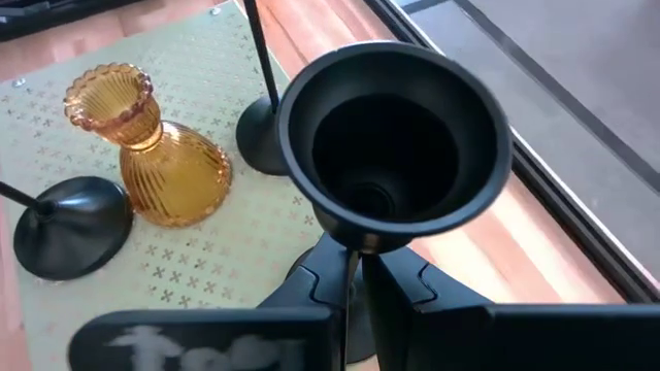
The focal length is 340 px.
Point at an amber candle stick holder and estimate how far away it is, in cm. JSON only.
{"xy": [175, 166], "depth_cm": 19.6}
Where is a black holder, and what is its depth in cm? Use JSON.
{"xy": [74, 225], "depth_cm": 19.6}
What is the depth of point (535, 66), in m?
1.597
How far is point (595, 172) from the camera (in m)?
1.346
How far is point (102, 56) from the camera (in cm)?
28.6
